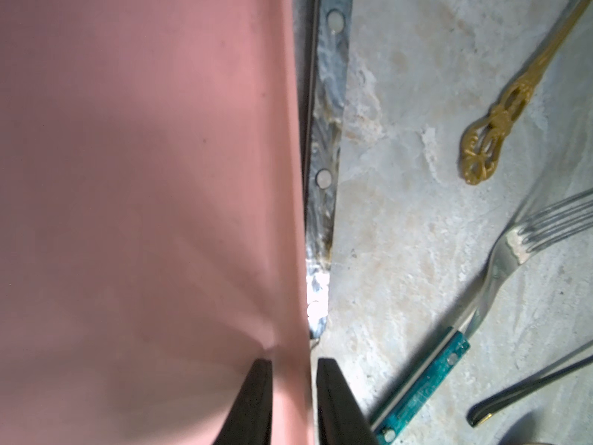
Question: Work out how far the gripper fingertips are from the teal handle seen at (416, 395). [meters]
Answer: roughly 0.080 m

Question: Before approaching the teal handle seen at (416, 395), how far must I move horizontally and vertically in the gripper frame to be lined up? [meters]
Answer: 0.064 m to the right and 0.045 m down

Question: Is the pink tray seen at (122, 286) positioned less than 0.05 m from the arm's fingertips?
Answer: no

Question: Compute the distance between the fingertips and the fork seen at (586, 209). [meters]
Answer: roughly 0.216 m

